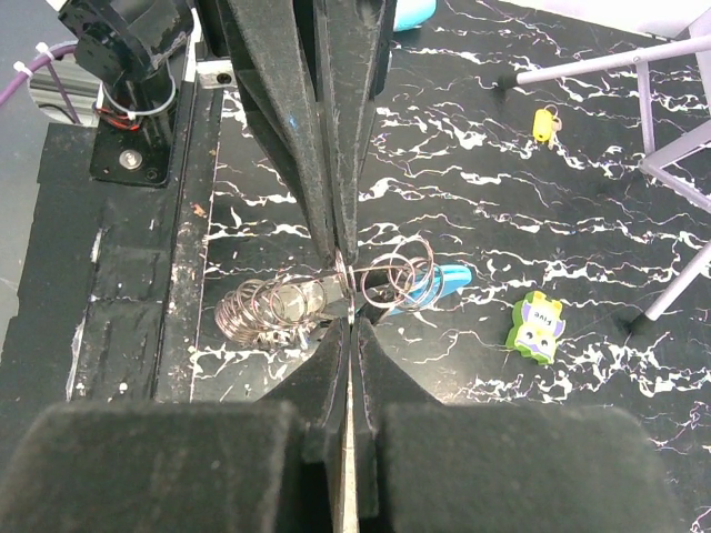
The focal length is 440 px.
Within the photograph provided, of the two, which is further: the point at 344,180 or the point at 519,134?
the point at 519,134

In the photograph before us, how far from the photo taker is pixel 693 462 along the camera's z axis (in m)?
0.488

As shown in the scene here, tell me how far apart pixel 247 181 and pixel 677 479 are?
0.569 metres

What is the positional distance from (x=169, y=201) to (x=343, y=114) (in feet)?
1.135

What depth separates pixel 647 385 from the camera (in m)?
0.500

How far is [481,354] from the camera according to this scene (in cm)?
46.0

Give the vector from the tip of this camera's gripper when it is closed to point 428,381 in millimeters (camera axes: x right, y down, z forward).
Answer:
(74, 91, 289)

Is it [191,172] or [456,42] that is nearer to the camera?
[191,172]

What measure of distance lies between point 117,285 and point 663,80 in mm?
791

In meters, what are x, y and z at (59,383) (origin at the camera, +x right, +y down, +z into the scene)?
(-0.248, 0.094, 0.360)

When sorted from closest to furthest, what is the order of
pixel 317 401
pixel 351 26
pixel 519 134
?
pixel 317 401 < pixel 351 26 < pixel 519 134

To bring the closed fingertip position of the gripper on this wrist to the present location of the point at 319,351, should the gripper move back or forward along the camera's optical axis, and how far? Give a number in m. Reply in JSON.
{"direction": "back", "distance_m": 0.038}

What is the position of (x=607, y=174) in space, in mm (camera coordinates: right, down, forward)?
(333, -127, 572)

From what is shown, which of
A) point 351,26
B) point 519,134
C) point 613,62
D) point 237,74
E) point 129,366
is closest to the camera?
point 351,26

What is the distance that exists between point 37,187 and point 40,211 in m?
0.025

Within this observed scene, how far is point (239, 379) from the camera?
0.395 metres

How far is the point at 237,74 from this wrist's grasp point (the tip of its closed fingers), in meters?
0.102

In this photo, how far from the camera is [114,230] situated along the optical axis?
0.405 m

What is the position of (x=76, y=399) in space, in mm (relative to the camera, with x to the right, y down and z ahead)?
(-235, 107, 361)

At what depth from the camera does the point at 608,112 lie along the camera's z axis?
60.4 cm

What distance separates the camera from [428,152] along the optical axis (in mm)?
512

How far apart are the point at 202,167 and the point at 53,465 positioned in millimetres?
453

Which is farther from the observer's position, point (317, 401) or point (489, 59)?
point (489, 59)

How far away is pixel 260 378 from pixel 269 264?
0.357 ft

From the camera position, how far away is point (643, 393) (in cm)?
49.6

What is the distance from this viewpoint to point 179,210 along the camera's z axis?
0.428 meters

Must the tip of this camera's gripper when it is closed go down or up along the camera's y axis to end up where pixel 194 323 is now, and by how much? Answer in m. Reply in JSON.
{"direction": "down", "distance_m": 0.029}
